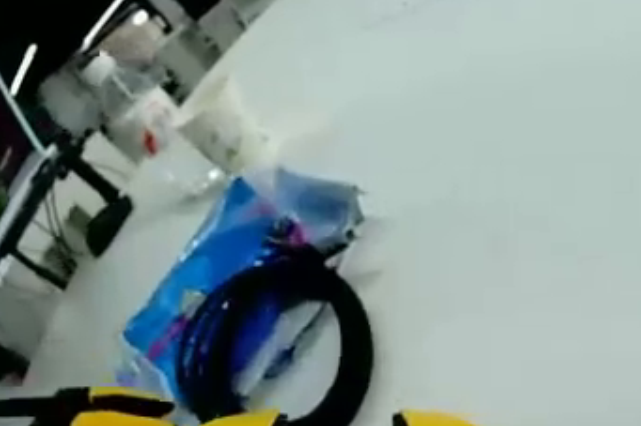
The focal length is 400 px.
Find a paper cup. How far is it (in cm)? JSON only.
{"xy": [217, 122], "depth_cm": 30.1}
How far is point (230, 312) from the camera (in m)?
0.21
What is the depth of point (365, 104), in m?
0.32
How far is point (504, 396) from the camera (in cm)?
12.8
